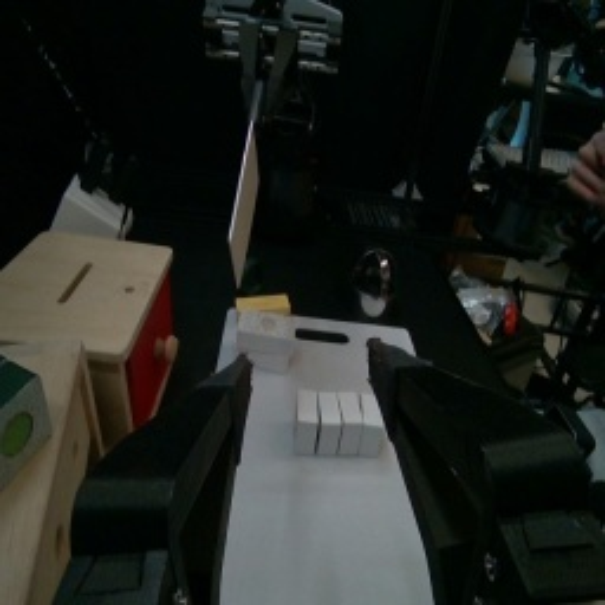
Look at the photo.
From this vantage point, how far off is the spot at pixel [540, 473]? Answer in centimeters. 7.2
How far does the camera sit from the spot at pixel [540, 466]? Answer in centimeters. 7.3
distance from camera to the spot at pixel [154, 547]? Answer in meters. 0.069
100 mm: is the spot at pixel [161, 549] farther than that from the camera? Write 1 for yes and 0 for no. 0
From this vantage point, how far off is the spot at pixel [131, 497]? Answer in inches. 2.7
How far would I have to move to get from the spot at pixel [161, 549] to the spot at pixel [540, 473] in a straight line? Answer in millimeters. 74
